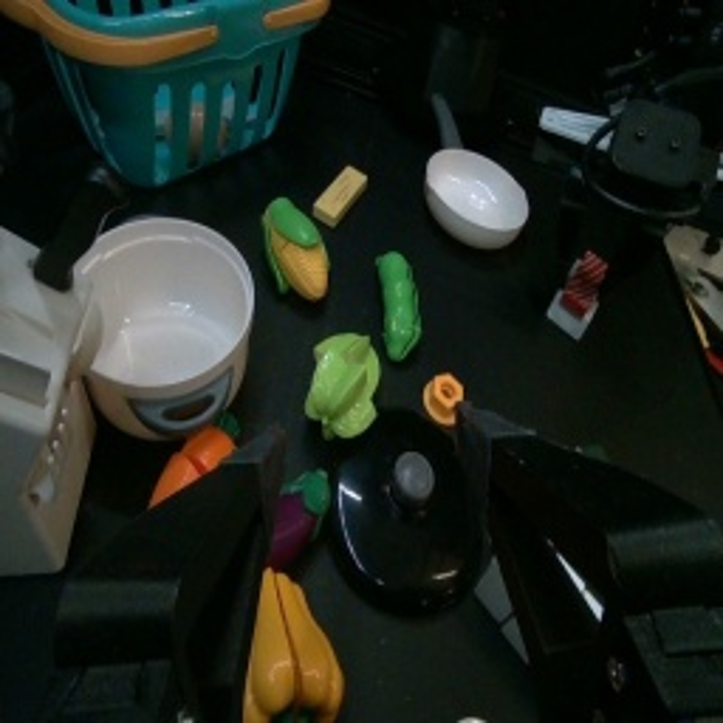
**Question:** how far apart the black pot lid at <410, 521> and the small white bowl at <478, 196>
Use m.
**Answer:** about 0.326 m

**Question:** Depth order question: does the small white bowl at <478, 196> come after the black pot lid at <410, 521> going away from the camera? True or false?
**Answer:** true

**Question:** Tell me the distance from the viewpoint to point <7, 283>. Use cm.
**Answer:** about 18.4 cm

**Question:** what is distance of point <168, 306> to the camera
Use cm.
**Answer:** about 32.7 cm

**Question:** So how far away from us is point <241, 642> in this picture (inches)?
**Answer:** about 3.5 in

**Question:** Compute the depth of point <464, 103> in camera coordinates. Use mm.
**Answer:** about 566 mm

